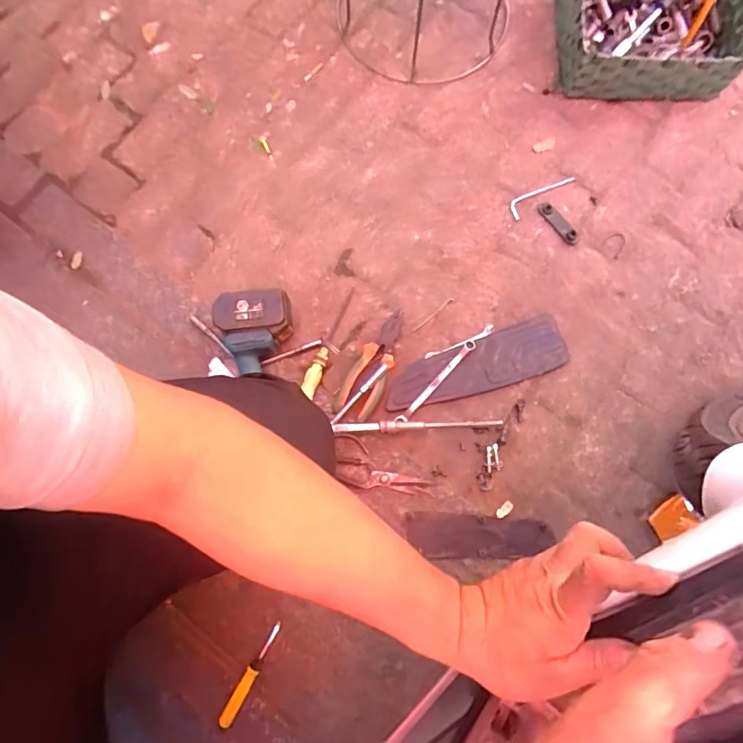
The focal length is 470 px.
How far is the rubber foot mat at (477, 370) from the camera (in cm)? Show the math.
Edges: (386, 400), (564, 341)
Actual size ≈ 32.1 cm
Size in pixels = √((564 - 386)² + (400 - 341)²) = 188 px
Distance = focal length × actual size / size in pixels = 470 × 32.1 / 188 = 80.2 cm
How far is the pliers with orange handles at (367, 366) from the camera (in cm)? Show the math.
Edges: (394, 312), (339, 421)
Actual size ≈ 20.7 cm
Size in pixels = √((394 - 339)² + (421 - 312)²) = 122 px
Distance = focal length × actual size / size in pixels = 470 × 20.7 / 122 = 79.7 cm
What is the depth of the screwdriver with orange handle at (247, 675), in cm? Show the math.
Edges: (278, 621), (220, 729)
Actual size ≈ 17.9 cm
Size in pixels = √((278 - 220)² + (729 - 621)²) = 123 px
Distance = focal length × actual size / size in pixels = 470 × 17.9 / 123 = 68.4 cm
